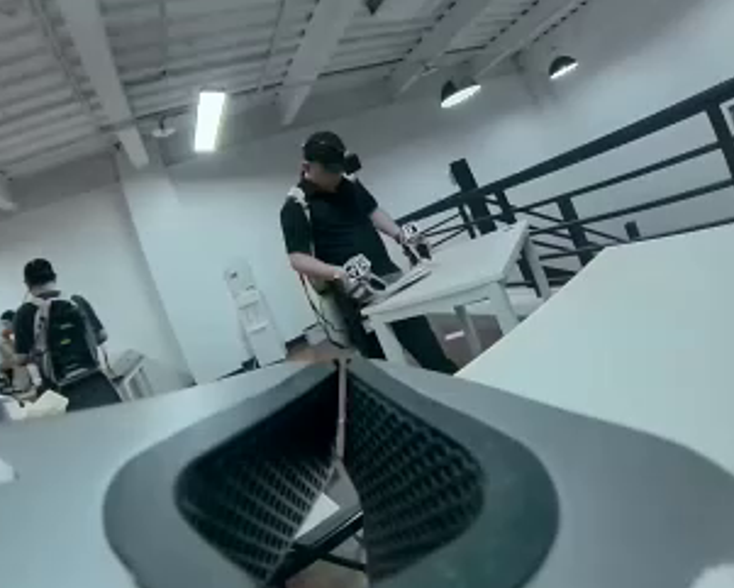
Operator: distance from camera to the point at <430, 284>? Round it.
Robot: about 142 cm
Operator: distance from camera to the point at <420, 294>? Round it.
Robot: about 136 cm
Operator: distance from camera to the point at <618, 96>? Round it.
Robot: about 443 cm
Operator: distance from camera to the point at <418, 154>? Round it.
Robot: about 495 cm
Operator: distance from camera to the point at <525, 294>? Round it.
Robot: about 266 cm
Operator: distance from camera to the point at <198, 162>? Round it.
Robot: about 396 cm
